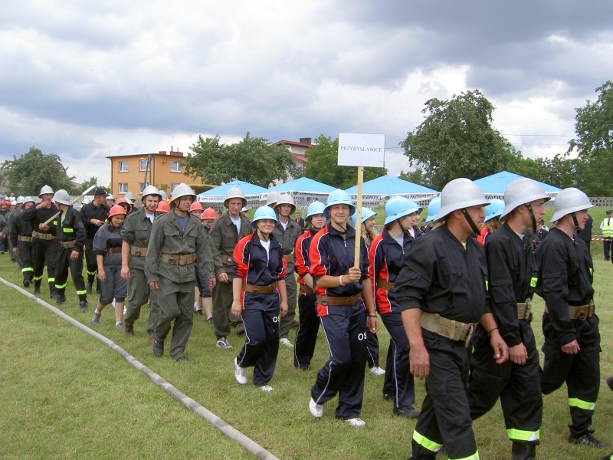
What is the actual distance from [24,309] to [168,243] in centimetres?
459

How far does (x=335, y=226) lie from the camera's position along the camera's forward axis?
17.2 feet

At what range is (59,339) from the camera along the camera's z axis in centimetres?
770

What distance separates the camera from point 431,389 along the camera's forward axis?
3508 millimetres

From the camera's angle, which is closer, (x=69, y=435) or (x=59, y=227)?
(x=69, y=435)

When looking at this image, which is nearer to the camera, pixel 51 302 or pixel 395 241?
pixel 395 241

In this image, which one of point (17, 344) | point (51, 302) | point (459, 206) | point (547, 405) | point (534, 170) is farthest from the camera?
point (534, 170)

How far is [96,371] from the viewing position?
625 cm

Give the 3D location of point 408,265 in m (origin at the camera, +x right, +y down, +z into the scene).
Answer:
(0.66, 0.23, 3.55)

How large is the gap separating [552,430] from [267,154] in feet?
133

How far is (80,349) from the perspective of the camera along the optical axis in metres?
7.16

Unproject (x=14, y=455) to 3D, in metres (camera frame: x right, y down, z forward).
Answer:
(-2.23, 1.72, 4.18)

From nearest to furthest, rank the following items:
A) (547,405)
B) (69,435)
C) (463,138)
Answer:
1. (69,435)
2. (547,405)
3. (463,138)

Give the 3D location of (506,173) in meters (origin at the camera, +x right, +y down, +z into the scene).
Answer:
(7.18, -2.03, 19.72)

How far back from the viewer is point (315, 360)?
23.4 ft

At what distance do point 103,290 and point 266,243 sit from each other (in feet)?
13.0

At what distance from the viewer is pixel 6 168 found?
58594mm

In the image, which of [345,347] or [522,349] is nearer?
[522,349]

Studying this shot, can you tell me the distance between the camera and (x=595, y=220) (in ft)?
107

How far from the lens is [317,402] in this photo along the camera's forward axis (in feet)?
16.6

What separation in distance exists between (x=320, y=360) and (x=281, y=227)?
7.14ft

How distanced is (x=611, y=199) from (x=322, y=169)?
3645cm

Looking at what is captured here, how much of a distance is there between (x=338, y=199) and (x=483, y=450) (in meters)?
2.55
